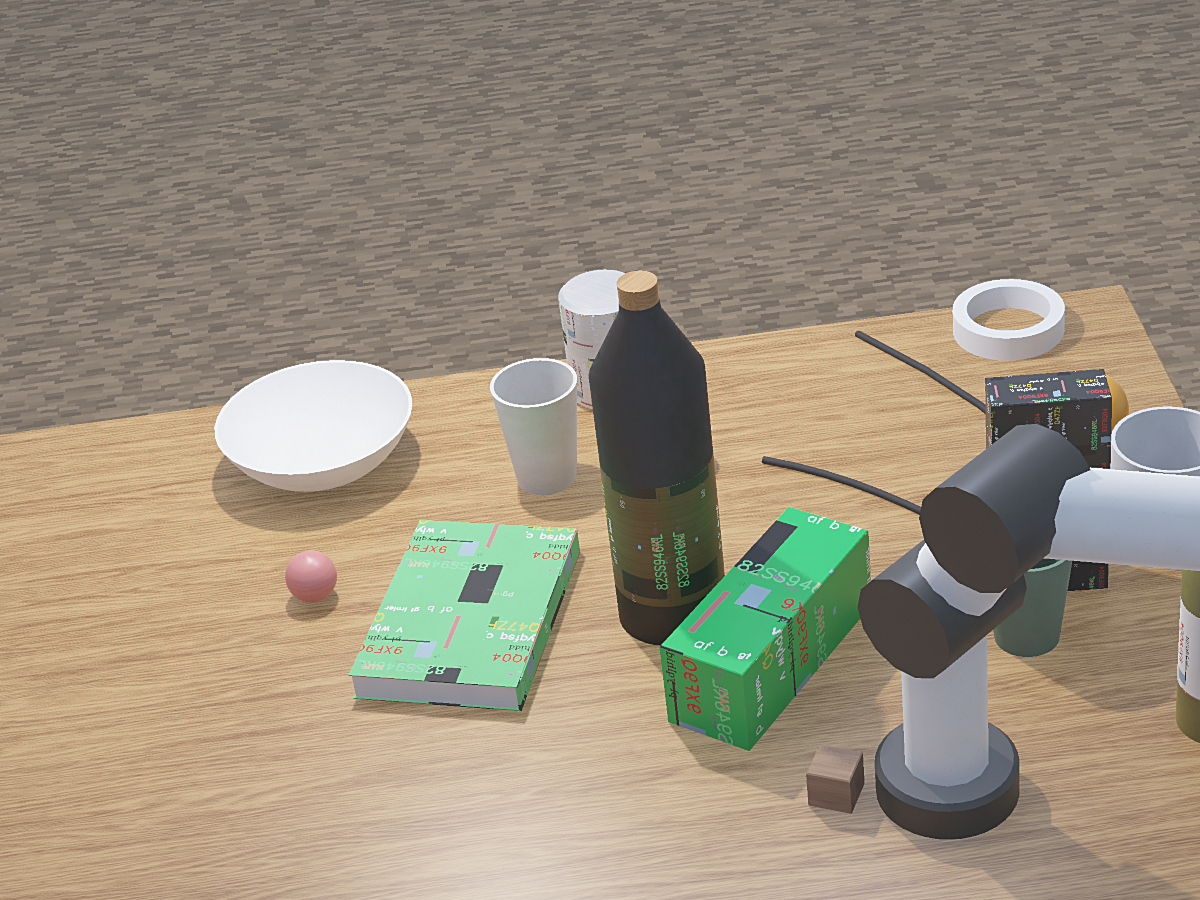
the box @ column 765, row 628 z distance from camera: 5.9 feet
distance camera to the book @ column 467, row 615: 6.4 feet
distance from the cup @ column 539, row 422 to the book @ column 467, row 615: 0.6 feet
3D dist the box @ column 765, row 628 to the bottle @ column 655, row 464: 0.5 feet
